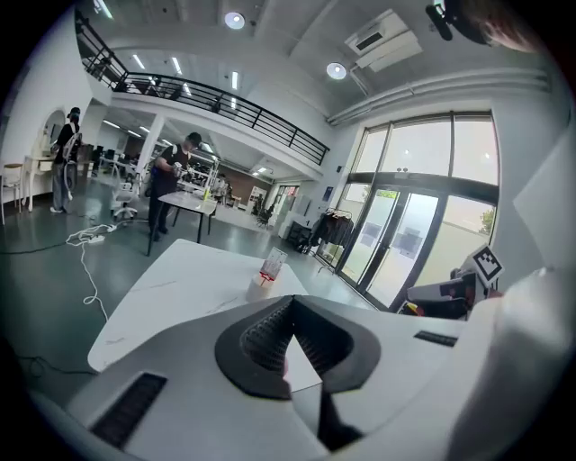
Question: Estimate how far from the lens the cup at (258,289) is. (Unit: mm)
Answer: 442 millimeters.

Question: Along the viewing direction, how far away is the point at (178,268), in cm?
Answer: 43.8 centimeters.

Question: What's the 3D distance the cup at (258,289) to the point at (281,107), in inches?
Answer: 201.8 inches.

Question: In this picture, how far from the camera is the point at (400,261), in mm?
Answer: 2109 millimeters.

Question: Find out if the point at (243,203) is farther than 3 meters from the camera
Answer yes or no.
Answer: Yes.

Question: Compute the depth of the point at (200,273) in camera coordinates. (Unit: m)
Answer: 0.482 meters.

